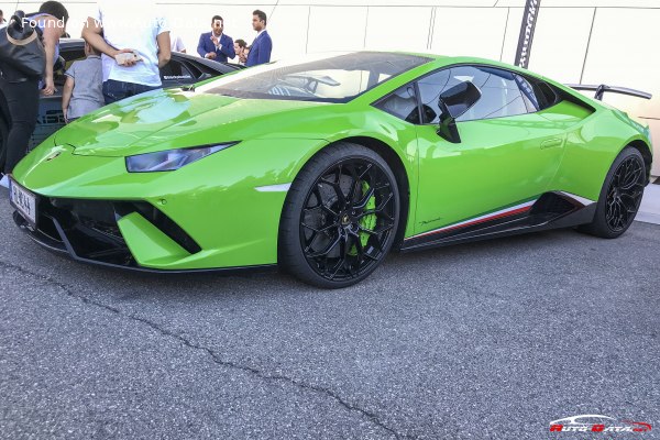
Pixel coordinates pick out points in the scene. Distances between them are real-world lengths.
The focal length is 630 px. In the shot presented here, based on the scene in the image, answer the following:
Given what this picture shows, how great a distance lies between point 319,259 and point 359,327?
459mm

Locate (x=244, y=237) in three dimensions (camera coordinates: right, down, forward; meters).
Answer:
(-0.35, 0.07, 2.57)

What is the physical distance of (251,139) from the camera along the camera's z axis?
2584mm

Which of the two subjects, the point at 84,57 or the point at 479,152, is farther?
the point at 84,57

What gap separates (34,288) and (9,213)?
1.42 metres

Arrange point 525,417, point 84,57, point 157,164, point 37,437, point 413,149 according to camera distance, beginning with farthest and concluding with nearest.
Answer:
1. point 84,57
2. point 413,149
3. point 157,164
4. point 525,417
5. point 37,437

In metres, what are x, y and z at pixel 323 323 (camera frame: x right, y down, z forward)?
(-0.02, 0.42, 2.54)

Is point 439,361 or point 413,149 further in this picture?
point 413,149

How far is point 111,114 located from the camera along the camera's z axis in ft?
10.4

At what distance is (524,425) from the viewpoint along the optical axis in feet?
6.38

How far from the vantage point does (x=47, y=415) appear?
1748 millimetres

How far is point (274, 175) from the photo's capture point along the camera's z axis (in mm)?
2562

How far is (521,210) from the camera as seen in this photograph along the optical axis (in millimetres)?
3709

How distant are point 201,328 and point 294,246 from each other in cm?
54

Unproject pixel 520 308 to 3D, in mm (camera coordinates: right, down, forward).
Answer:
(887, 412, 2918)

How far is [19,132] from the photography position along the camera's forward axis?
4125 millimetres

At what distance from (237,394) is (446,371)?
76cm

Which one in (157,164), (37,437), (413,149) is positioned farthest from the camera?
(413,149)

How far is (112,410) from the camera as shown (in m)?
1.80

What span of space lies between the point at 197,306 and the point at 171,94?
1.43 m

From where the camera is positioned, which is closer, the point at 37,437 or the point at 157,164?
the point at 37,437

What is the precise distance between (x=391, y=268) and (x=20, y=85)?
271 centimetres

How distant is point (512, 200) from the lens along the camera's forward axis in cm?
361
